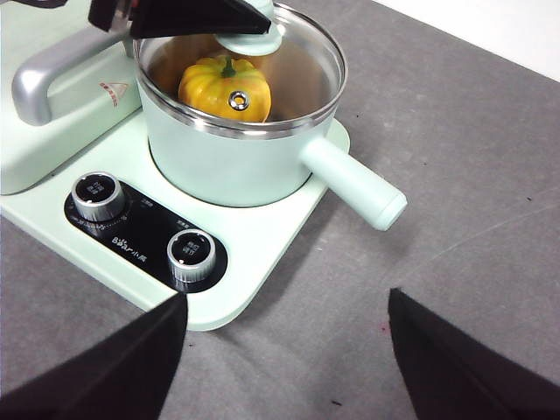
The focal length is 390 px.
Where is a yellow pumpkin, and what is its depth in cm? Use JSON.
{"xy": [222, 87], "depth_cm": 33.0}
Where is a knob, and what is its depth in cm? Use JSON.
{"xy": [98, 194], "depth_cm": 28.6}
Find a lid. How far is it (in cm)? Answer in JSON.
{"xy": [199, 79], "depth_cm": 33.1}
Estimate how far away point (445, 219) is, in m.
0.431
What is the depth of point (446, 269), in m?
0.393
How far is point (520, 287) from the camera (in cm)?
39.6
